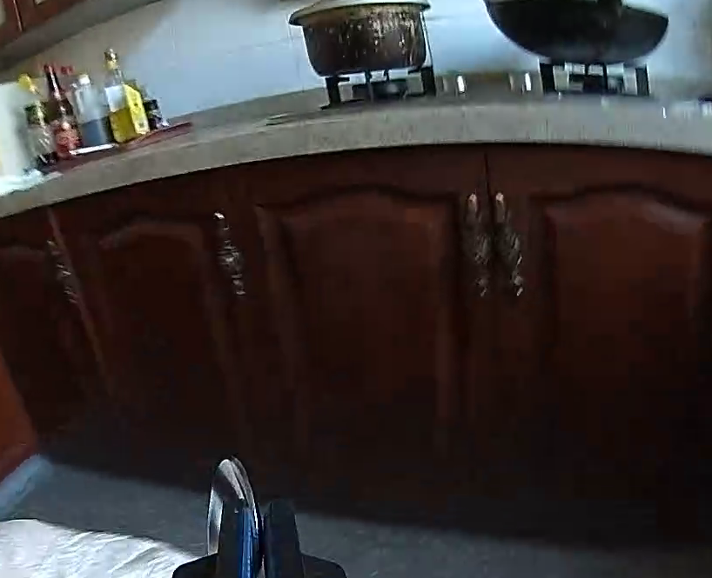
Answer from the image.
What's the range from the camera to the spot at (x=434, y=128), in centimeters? Its depth is about 69.8 cm.
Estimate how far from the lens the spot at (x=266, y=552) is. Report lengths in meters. Roughly 0.091 m from the viewpoint.
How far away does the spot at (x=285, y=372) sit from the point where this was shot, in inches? The camera is 37.1 in from the spot at (x=285, y=372).
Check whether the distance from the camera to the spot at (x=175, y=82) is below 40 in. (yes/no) no
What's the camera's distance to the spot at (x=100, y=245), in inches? The spot at (x=100, y=245) sits about 37.0 in away.
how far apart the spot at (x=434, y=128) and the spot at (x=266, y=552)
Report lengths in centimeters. Around 67.5 cm.
